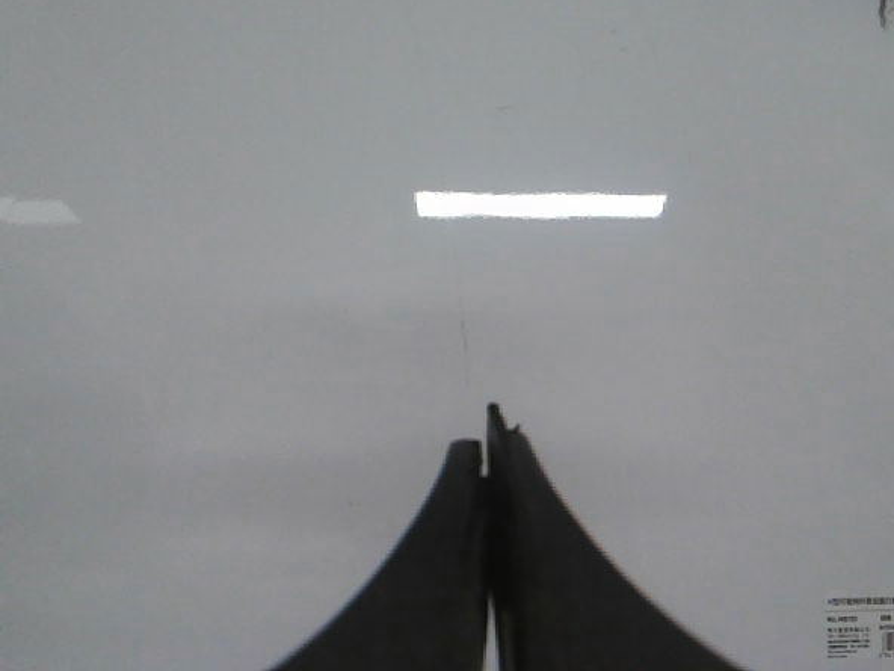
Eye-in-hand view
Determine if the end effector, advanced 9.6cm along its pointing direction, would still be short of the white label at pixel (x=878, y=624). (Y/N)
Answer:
Y
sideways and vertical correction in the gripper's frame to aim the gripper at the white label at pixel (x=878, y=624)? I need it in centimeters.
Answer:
16.2cm right; 16.8cm down
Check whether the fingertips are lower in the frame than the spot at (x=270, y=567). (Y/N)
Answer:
N
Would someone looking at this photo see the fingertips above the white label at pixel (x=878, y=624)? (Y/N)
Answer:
Y
